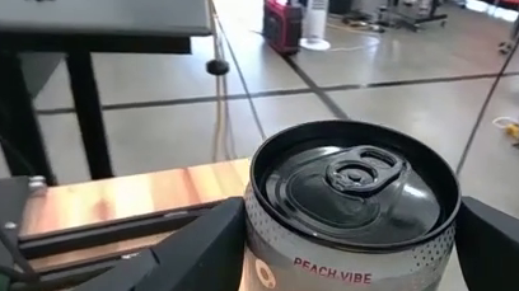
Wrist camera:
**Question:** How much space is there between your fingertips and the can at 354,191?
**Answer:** About 0.3 inches from the can at 354,191.

